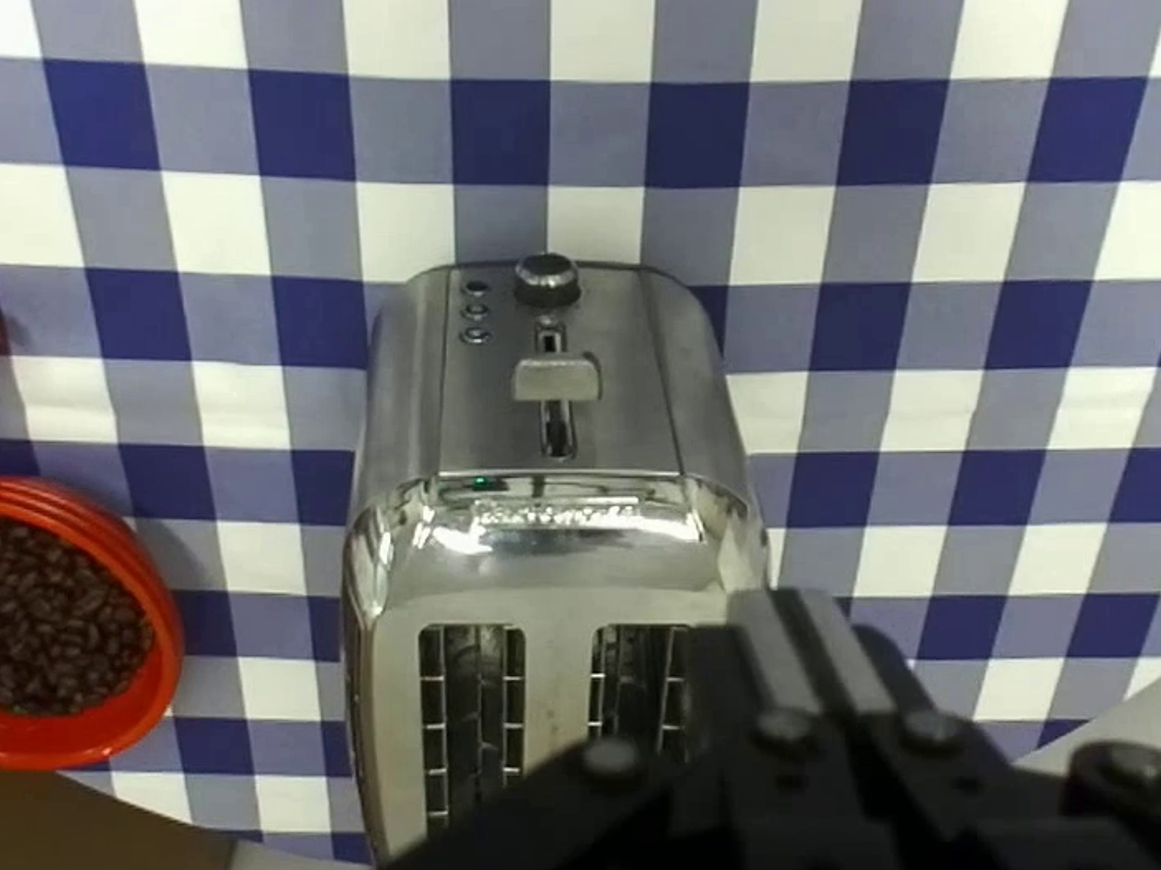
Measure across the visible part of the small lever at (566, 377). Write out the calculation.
Real size ~ 2.9 cm
Opposite edges: (511, 379), (599, 376)
Apparent size = sqrt((599 - 511)**2 + (379 - 376)**2) = 88 px
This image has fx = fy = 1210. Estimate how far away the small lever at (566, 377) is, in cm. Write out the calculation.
Distance = focal length * real size / apparent size = 1210 * 2.9 / 88 = 39.9 cm
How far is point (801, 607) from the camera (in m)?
0.161
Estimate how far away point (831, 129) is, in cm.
49.6
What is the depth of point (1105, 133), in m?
0.497
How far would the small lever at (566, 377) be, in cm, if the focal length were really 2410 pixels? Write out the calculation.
Distance = focal length * real size / apparent size = 2410 * 2.9 / 88 = 79.4 cm
